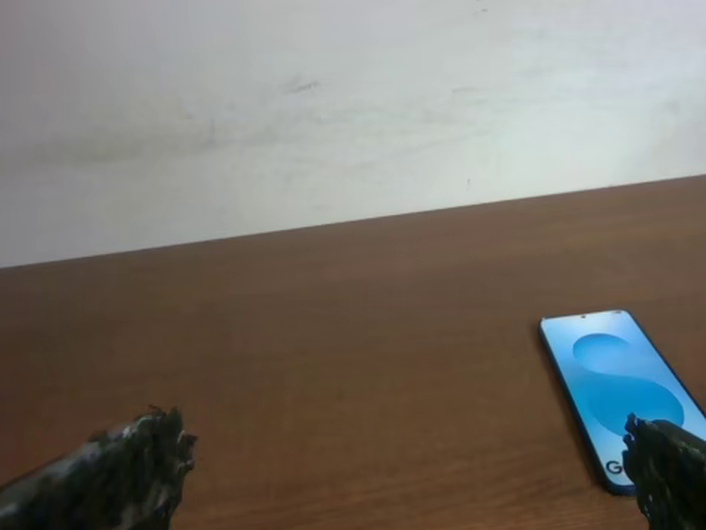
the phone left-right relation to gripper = right
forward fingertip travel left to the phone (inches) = 7.6
